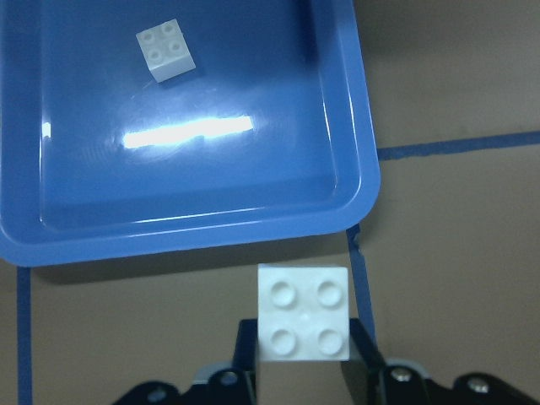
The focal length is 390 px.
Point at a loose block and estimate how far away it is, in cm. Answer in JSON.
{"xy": [165, 48], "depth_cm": 28.2}
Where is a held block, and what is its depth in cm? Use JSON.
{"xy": [304, 313], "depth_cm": 13.6}
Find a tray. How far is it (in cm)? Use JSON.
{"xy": [211, 186], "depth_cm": 28.4}
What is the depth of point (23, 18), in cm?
29.8
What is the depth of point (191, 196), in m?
0.28
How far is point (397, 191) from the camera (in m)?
0.28
